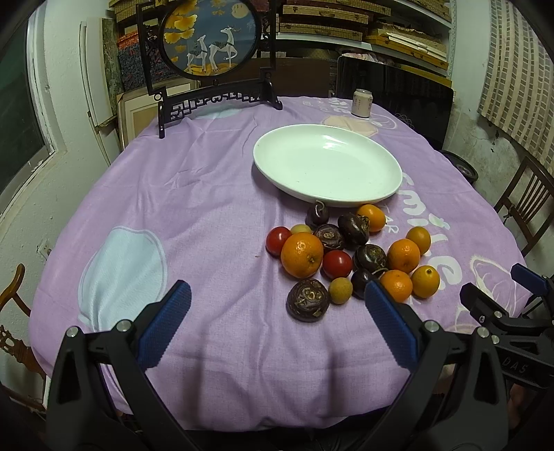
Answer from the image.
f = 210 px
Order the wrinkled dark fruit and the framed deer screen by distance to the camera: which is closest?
the wrinkled dark fruit
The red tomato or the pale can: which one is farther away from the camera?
the pale can
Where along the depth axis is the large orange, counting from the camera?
around 0.194 m
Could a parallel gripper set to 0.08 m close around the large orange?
yes
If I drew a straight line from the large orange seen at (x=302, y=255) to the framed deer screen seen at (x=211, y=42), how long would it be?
around 0.617 m
